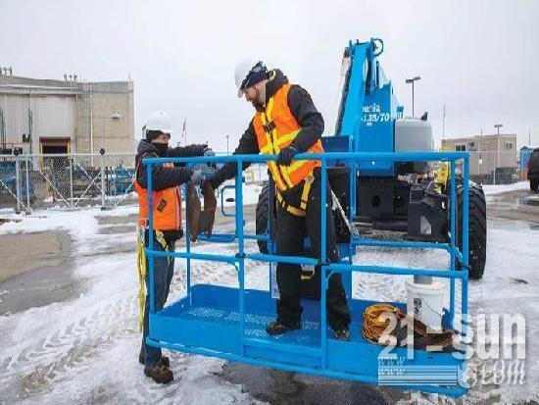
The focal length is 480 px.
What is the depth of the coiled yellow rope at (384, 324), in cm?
308.8
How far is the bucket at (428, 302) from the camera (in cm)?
322.5
